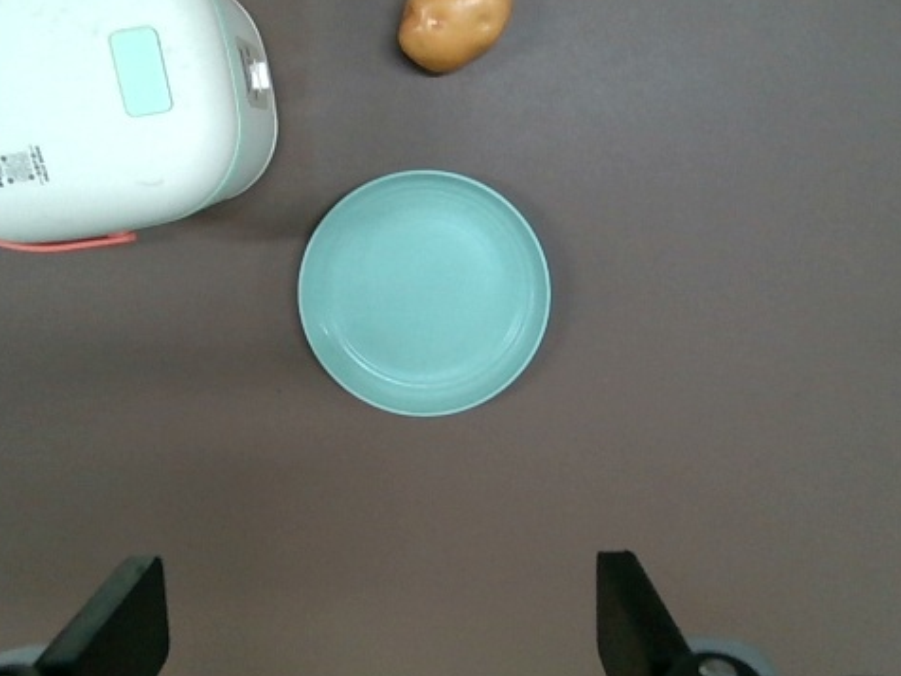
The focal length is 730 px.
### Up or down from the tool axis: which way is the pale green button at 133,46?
up

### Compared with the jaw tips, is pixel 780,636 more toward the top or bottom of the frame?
bottom

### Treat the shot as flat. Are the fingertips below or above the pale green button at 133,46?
below

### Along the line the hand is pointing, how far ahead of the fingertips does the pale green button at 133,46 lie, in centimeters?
24.9 cm

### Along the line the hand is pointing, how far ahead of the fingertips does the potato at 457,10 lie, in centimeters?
37.4 cm

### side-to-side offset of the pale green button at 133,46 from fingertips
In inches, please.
left by 5.9 in

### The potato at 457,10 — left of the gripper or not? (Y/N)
N

